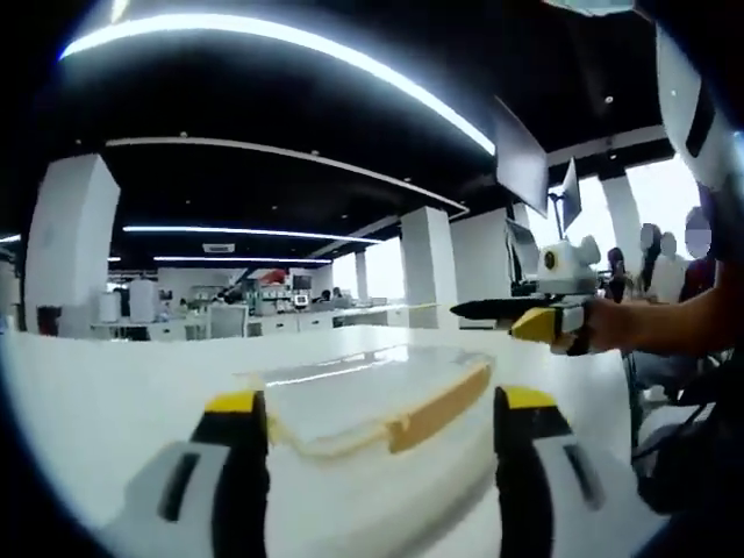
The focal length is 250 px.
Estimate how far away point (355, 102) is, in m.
2.027
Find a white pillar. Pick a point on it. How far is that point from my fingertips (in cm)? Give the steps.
Where the fingertips would meet: at (371, 373), depth: about 12.4 cm
White pillar: at (427, 237), depth: about 468.6 cm
Ahead = object depth - fingertip depth = 468.6 - 12.4 = 456.2 cm
Right of the fingertips: about 100.1 cm
Down from the fingertips: about -85.4 cm
Total distance = sqrt(ahead^2 + right^2 + down^2) = sqrt(456.2^2 + 100.1^2 + (-85.4)^2) = 474.8 cm
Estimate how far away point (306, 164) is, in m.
3.019
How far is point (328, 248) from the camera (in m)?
6.084
